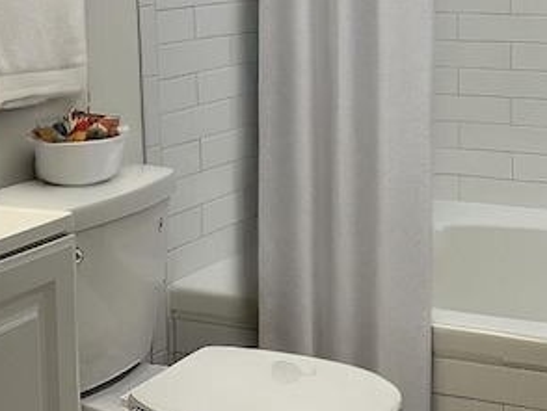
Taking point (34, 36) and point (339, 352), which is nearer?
point (34, 36)

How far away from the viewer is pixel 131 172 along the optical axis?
2693mm

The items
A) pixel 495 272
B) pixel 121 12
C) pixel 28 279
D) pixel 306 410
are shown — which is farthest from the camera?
pixel 495 272

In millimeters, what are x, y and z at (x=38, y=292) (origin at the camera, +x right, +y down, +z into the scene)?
(-331, 123, 1955)

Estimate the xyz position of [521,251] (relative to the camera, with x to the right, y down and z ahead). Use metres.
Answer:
(0.64, 0.12, 3.61)

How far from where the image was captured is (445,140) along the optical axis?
379 cm

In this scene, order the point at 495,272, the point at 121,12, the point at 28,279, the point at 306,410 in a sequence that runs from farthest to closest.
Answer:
the point at 495,272
the point at 121,12
the point at 306,410
the point at 28,279

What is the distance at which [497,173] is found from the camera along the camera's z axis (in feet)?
12.3

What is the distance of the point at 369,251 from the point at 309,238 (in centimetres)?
15

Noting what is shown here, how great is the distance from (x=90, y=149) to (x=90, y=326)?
1.07 feet

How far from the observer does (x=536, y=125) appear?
365 cm

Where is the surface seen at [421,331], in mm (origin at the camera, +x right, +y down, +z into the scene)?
(311, 266, 2921)

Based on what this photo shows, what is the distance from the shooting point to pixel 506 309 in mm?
3650

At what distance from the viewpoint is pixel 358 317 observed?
9.99ft

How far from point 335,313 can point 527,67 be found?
97 cm

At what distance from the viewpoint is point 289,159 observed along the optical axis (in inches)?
123

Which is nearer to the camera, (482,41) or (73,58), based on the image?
(73,58)

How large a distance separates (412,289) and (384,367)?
18 centimetres

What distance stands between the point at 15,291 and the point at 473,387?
4.25ft

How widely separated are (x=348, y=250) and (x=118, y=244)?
0.67m

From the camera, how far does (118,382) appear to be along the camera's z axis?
264cm

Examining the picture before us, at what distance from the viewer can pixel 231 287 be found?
3192 mm

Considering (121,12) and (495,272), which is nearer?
(121,12)
